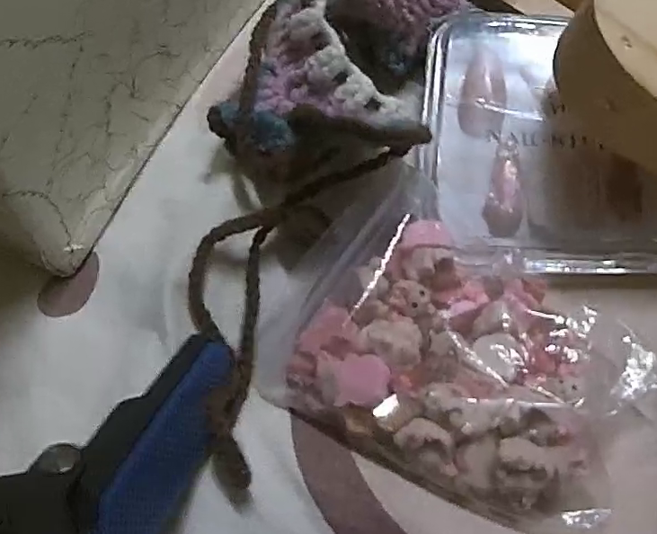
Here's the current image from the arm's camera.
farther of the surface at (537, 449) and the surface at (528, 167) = surface at (528, 167)
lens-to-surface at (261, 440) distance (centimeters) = 10.8
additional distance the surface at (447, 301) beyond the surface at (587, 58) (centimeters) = 2.1
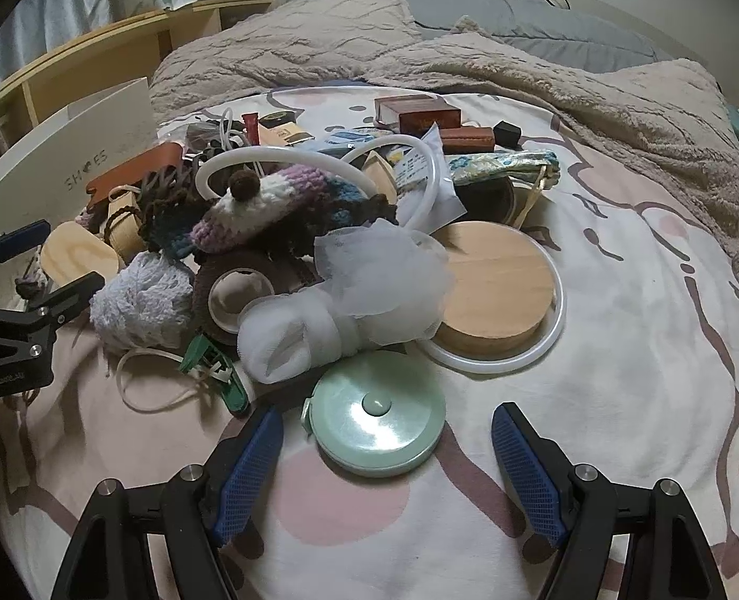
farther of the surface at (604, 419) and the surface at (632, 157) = surface at (632, 157)
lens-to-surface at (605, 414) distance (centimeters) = 10.4
